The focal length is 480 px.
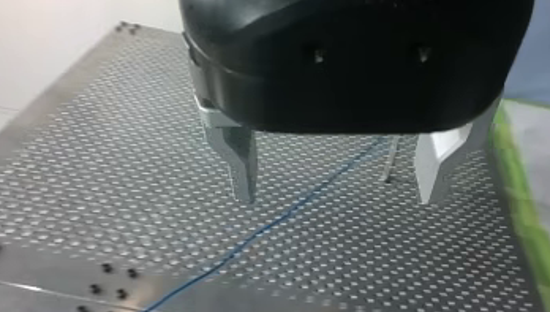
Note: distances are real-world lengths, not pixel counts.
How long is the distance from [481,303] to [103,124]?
24.29 inches

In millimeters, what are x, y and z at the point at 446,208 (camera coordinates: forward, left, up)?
(714, -260, -79)

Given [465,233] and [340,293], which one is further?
[465,233]

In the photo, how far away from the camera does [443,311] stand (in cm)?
55.9

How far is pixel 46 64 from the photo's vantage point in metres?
1.770

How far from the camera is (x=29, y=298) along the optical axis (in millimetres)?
521

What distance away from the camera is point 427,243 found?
65.0cm

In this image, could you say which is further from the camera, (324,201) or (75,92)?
(75,92)

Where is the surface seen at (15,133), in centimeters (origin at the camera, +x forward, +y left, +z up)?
(74.8, 38.9, 3.3)

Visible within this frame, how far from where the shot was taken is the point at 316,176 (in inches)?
29.38

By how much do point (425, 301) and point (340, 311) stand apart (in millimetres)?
110

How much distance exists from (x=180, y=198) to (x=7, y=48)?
142.7 centimetres

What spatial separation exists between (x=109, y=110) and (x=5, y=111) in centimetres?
133.8

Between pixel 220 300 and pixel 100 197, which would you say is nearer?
pixel 220 300

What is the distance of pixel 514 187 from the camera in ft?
2.547

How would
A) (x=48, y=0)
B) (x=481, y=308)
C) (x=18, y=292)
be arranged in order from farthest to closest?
1. (x=48, y=0)
2. (x=481, y=308)
3. (x=18, y=292)

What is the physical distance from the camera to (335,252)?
2.030 feet

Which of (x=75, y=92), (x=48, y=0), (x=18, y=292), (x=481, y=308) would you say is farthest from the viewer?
(x=48, y=0)

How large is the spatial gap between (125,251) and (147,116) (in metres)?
0.303

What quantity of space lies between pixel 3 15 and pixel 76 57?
0.853 feet

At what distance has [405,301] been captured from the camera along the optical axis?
56.5cm

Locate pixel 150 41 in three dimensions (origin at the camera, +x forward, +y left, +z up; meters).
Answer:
(1.058, 0.264, 0.243)

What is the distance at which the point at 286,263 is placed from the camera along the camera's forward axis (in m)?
0.596
